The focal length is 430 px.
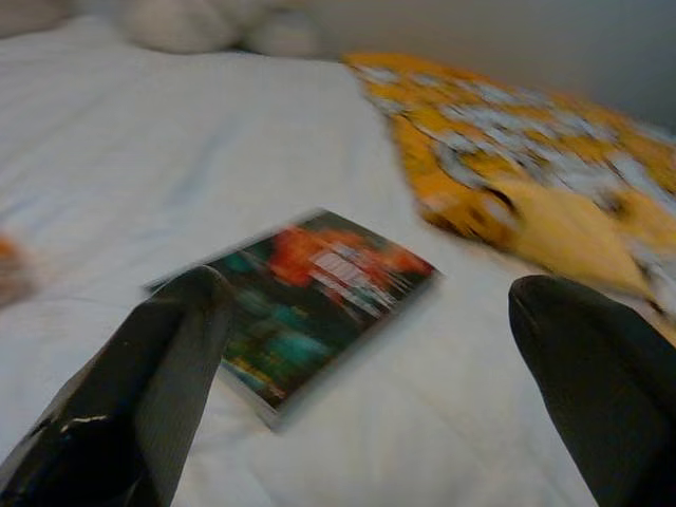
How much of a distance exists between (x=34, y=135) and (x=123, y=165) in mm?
131

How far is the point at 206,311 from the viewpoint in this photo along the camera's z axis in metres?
0.084

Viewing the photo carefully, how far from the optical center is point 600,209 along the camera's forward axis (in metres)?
0.477

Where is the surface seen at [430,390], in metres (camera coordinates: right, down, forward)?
(0.063, 0.093, 0.285)

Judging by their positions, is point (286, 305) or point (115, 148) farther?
point (115, 148)

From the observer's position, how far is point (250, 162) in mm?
538

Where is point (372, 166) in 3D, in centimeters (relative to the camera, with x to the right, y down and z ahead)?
(4.9, -11.4, 58.3)

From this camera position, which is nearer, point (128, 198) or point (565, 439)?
point (565, 439)

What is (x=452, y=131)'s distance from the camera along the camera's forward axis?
0.730 meters

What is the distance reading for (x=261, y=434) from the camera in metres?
0.246

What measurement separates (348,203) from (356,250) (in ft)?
0.371

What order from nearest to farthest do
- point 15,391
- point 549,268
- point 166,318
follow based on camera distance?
point 166,318
point 15,391
point 549,268

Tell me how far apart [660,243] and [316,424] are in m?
0.414

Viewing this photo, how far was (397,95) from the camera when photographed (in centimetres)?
88.6

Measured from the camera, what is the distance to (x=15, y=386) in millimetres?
246

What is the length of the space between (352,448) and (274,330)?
0.091 meters

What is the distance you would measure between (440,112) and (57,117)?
633 mm

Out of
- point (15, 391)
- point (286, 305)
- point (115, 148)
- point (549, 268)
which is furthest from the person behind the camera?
point (115, 148)

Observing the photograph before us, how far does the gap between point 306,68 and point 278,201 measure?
63.4 centimetres

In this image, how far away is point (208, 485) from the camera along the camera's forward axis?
0.229 m

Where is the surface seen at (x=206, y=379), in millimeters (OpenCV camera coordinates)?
(-26, 26, 87)

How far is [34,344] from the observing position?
0.881ft

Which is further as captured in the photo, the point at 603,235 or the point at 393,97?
the point at 393,97
